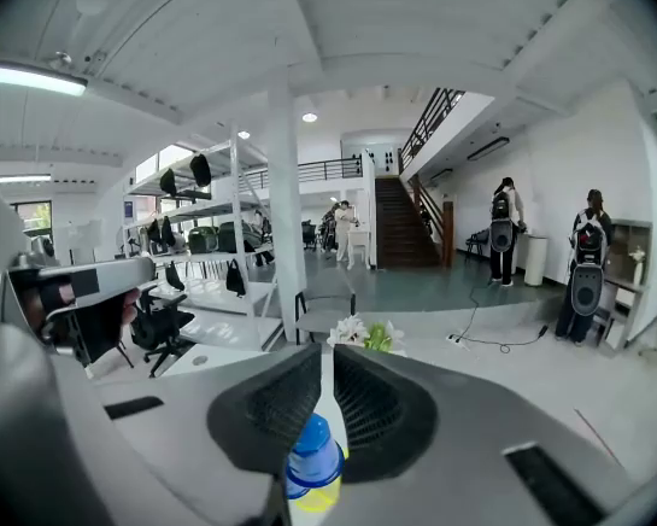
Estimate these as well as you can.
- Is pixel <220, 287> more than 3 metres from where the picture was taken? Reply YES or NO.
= NO
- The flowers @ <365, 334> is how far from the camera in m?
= 0.44
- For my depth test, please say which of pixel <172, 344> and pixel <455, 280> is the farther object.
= pixel <455, 280>
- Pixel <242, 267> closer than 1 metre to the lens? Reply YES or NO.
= NO
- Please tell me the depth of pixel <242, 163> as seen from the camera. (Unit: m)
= 1.57
